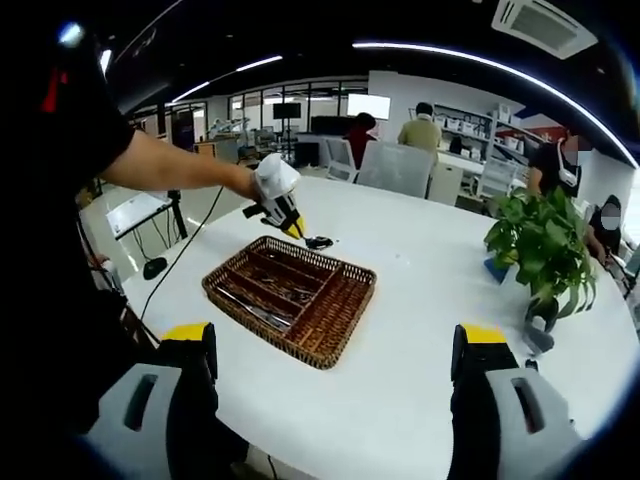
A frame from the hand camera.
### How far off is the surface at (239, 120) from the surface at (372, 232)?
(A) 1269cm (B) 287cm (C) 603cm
C

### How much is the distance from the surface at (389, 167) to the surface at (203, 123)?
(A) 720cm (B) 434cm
A

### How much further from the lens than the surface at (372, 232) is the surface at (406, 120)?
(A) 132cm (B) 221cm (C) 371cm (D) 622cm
C

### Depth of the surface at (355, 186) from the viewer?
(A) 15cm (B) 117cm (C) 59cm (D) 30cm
B

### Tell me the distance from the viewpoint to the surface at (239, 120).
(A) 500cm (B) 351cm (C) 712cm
A

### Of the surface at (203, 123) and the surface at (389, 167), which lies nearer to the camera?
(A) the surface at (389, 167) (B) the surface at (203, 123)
A

